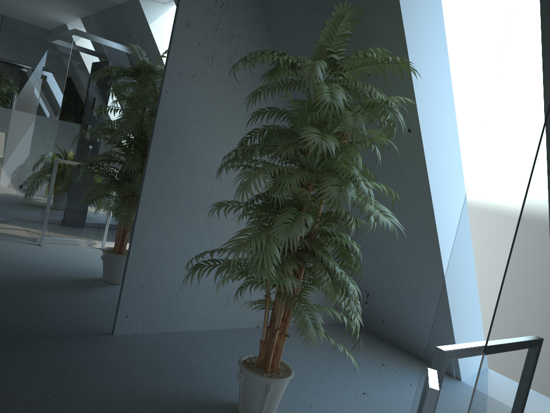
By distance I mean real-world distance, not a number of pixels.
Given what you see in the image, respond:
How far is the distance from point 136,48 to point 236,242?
146 centimetres

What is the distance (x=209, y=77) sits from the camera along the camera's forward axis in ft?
9.94

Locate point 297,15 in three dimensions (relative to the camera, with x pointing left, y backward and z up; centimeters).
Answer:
(-14, -294, 117)

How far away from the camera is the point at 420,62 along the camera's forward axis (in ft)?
8.28

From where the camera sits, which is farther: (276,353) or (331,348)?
(331,348)

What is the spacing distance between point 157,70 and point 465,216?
252 centimetres

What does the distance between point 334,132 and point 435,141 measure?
29.1 inches

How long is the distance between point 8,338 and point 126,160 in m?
1.18

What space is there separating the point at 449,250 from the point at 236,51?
74.3 inches

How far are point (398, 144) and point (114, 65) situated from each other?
1.70 m

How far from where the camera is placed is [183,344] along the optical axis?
3067 mm

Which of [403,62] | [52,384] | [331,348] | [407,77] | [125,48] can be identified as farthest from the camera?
[331,348]

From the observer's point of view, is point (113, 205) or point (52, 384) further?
point (113, 205)

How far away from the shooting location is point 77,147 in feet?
8.69

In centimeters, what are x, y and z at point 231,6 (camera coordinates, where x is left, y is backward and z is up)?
(28, -303, 127)

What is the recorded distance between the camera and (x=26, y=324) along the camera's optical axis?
2.67 metres

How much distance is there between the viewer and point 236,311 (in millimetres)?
3545

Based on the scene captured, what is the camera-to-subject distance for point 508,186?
640mm

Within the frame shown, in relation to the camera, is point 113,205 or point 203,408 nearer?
point 203,408

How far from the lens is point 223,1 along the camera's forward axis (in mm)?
2985

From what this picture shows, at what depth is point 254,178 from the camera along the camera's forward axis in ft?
6.30

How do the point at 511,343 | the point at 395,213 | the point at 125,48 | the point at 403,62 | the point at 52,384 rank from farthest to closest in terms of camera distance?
the point at 395,213
the point at 125,48
the point at 52,384
the point at 403,62
the point at 511,343

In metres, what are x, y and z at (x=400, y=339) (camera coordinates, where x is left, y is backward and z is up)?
(-1.03, -3.88, -1.08)
